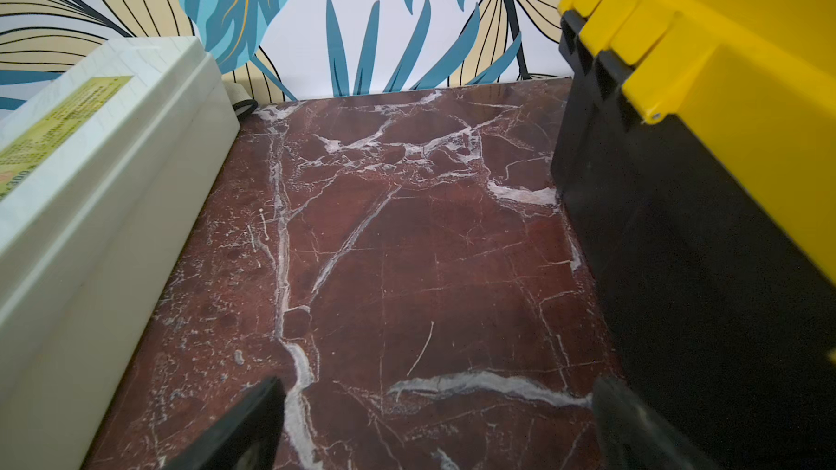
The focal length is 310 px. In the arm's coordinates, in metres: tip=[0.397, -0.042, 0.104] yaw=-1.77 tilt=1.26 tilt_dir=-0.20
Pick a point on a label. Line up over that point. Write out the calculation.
Label: pixel (74, 119)
Spot straight below the gripper: (440, 457)
Offset right in the picture ≈ -0.232 m
Offset up in the picture ≈ 0.146 m
Picture right, in the arm's axes = (cos(yaw), sin(yaw)) = (cos(-1.77), sin(-1.77)) = (-0.198, -0.980)
Picture up, in the arm's axes = (-sin(yaw), cos(yaw)) = (0.980, -0.198)
Move = offset right × picture right + offset up × picture up = -0.232 × (-0.198, -0.980) + 0.146 × (0.980, -0.198) = (0.189, 0.198) m
Goal = tip + move = (0.397, -0.042) + (0.189, 0.198) = (0.586, 0.156) m
Length of the move = √(0.189² + 0.198²) = 0.274 m
Lined up already (within 0.02 m)? 0.274 ≥ 0.02, so no
